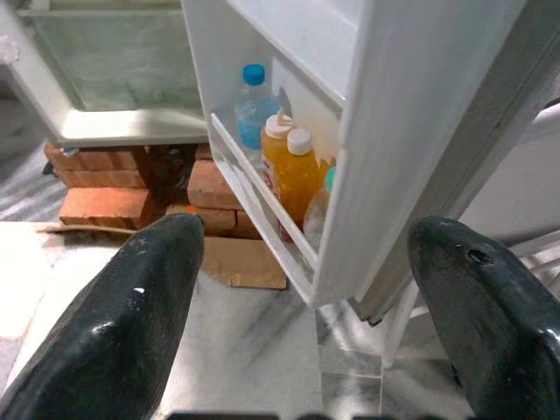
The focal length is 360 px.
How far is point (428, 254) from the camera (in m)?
0.091
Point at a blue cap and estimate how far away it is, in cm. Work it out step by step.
Position in the image: (254, 72)
Edges: (242, 74), (264, 74)
Size in the image = 264 - 242 = 22 px
Physical size: about 2.8 cm
Distance = focal length * physical size / size in the image = 360 * 2.8 / 22 = 45.8 cm
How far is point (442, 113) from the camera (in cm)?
23.5
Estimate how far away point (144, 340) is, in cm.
6.2
